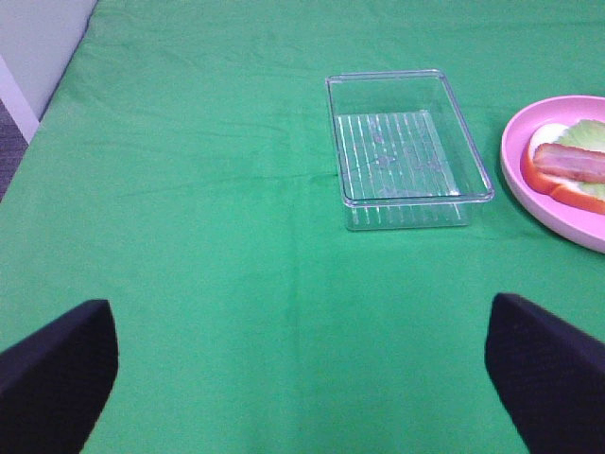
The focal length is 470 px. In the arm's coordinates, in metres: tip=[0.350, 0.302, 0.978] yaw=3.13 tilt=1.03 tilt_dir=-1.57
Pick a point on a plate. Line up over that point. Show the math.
Plate: at (580, 226)
Spot straight below the gripper: below the picture
Gap right in the picture ≈ 0.263 m
Gap up in the picture ≈ 0.206 m
Picture right, in the arm's axes = (cos(yaw), sin(yaw)) = (cos(3.13), sin(3.13)) = (-1.000, 0.012)
Picture up, in the arm's axes = (-sin(yaw), cos(yaw)) = (-0.012, -1.000)
Move = gap right * picture right + gap up * picture up = 0.263 * (-1.000, 0.012) + 0.206 * (-0.012, -1.000) = (-0.265, -0.203) m
Goal = tip + move = (0.350, 0.302) + (-0.265, -0.203) = (0.085, 0.099) m
Length of the move = sqrt((-0.265)^2 + (-0.203)^2) = 0.334 m
Lined up to begin with (within 0.02 m)? 0.334 >= 0.02, so no
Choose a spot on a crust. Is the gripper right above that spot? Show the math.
Crust: at (536, 180)
Spot straight below the gripper: below the picture
Gap right in the picture ≈ 0.234 m
Gap up in the picture ≈ 0.257 m
Picture right, in the arm's axes = (cos(yaw), sin(yaw)) = (cos(3.13), sin(3.13)) = (-1.000, 0.012)
Picture up, in the arm's axes = (-sin(yaw), cos(yaw)) = (-0.012, -1.000)
Move = gap right * picture right + gap up * picture up = 0.234 * (-1.000, 0.012) + 0.257 * (-0.012, -1.000) = (-0.237, -0.254) m
Goal = tip + move = (0.350, 0.302) + (-0.237, -0.254) = (0.113, 0.048) m
Length of the move = sqrt((-0.237)^2 + (-0.254)^2) = 0.347 m
Lined up (within 0.02 m)? 0.347 >= 0.02, so no
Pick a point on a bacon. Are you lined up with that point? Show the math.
Bacon: at (572, 163)
Spot straight below the gripper: below the picture
Gap right in the picture ≈ 0.259 m
Gap up in the picture ≈ 0.258 m
Picture right, in the arm's axes = (cos(yaw), sin(yaw)) = (cos(3.13), sin(3.13)) = (-1.000, 0.012)
Picture up, in the arm's axes = (-sin(yaw), cos(yaw)) = (-0.012, -1.000)
Move = gap right * picture right + gap up * picture up = 0.259 * (-1.000, 0.012) + 0.258 * (-0.012, -1.000) = (-0.262, -0.255) m
Goal = tip + move = (0.350, 0.302) + (-0.262, -0.255) = (0.088, 0.047) m
Length of the move = sqrt((-0.262)^2 + (-0.255)^2) = 0.366 m
Lined up (within 0.02 m)? 0.366 >= 0.02, so no
